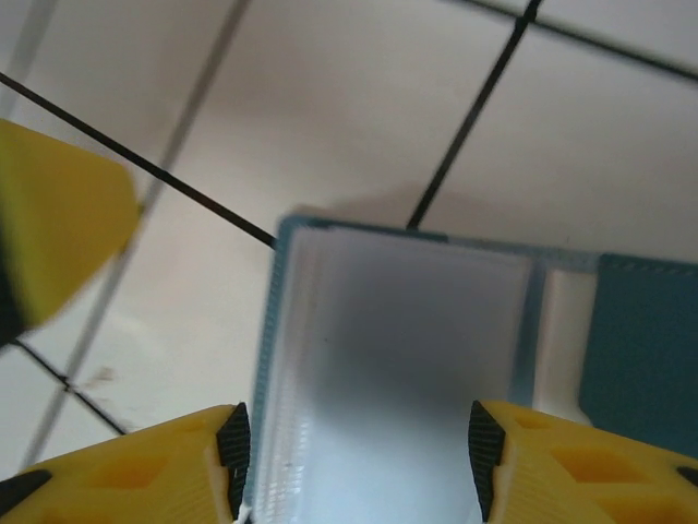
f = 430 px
The point at (657,274) lies at roughly 4.6in from the camera.
Looking through the camera, the point at (454,144) is about 5.4in away.
From the viewpoint of this photo, the point at (341,94) is 5.9in away.
The picture puts the point at (109,308) at a depth of 7.0in.
The point at (632,395) has a depth from the camera of 4.6in.
In this image, the depth of the point at (647,116) is roughly 4.8in.
The scene depth at the point at (255,419) is 6.1in.
